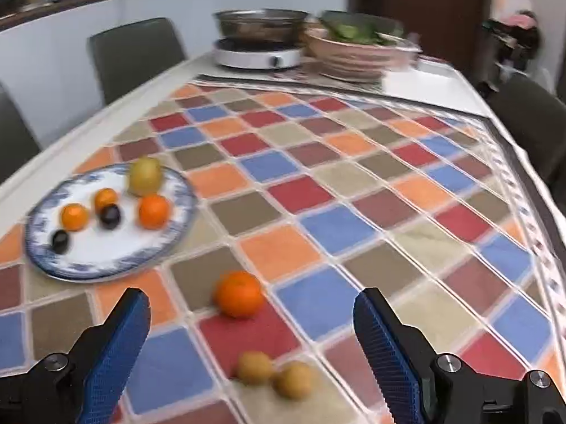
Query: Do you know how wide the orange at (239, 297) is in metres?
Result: 0.040 m.
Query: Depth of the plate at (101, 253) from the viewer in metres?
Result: 0.343 m.
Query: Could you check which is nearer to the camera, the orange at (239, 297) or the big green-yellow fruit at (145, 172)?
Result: The orange.
